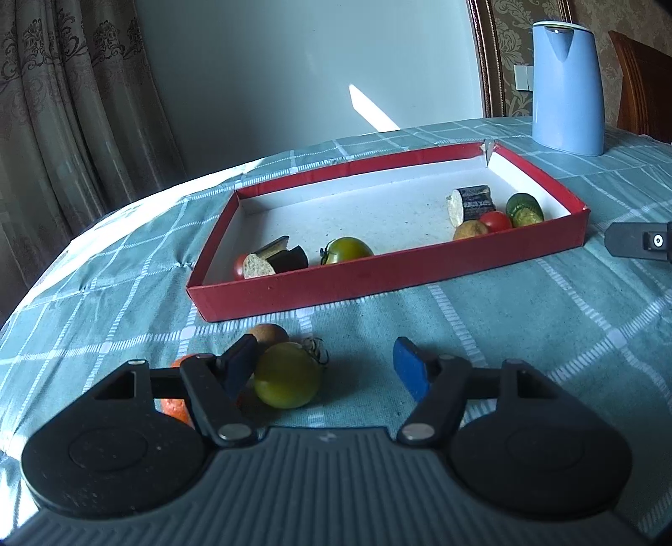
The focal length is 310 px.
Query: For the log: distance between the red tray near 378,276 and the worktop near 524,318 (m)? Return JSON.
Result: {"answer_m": 0.098}
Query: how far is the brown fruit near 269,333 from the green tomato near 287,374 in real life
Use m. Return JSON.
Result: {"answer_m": 0.036}
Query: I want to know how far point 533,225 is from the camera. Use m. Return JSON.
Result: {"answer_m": 0.179}
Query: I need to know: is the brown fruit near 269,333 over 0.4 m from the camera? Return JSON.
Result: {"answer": false}
